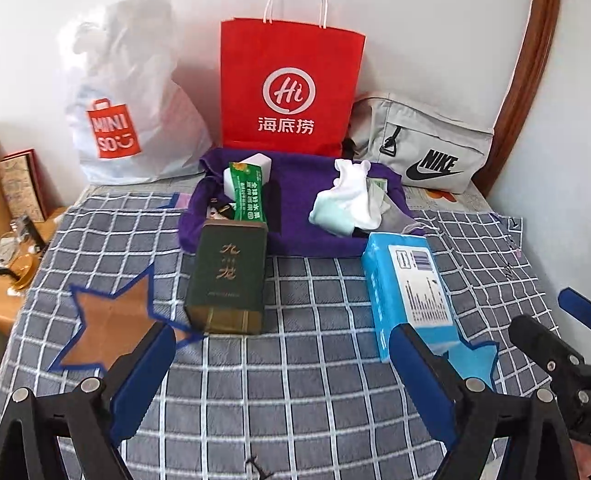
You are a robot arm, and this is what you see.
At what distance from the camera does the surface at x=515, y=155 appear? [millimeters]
583 millimeters
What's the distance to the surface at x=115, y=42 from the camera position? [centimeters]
24.1 centimeters
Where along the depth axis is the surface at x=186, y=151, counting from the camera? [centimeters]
43.4 centimeters
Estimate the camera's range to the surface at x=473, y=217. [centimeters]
52.6 centimeters
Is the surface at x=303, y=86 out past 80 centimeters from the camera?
no
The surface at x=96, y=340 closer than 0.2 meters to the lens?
no
